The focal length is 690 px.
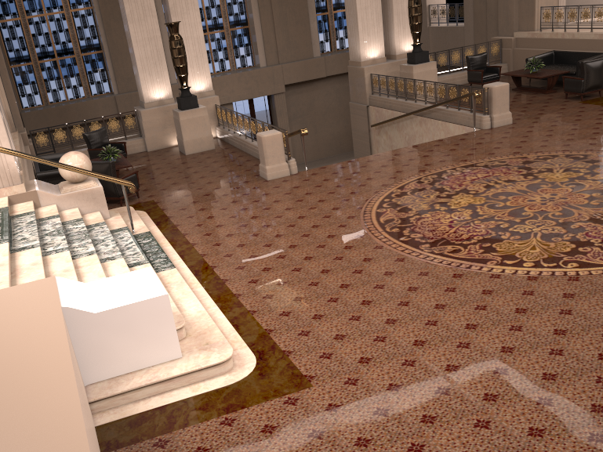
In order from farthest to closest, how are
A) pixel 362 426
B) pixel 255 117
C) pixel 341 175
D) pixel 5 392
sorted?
pixel 255 117 > pixel 341 175 > pixel 362 426 > pixel 5 392

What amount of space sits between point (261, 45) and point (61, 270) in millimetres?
18317

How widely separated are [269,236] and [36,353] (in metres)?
5.11

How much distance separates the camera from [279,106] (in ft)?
81.8

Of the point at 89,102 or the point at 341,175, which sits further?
the point at 89,102

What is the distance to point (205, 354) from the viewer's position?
6.40 metres

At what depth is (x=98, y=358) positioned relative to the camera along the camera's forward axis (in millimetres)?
6096

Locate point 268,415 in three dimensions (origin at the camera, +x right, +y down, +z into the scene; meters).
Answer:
(-0.27, 1.56, 5.58)

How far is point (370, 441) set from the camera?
509 centimetres

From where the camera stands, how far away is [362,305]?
24.0ft

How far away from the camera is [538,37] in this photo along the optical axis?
63.0 ft

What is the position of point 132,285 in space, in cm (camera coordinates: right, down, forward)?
(-161, 56, 649)

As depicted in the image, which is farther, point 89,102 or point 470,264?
point 89,102

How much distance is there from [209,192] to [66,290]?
251 inches

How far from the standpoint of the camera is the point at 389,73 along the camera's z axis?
1873 centimetres

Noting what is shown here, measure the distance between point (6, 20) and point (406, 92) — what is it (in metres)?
13.0

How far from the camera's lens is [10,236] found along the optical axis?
8508 mm

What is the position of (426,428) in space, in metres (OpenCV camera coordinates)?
(0.95, 1.54, 5.16)

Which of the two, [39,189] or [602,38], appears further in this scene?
[602,38]

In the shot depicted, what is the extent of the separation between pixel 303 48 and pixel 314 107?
220cm

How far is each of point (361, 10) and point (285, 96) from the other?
7549mm

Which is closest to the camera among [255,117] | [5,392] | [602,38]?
[5,392]

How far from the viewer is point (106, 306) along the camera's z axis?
6.09 metres
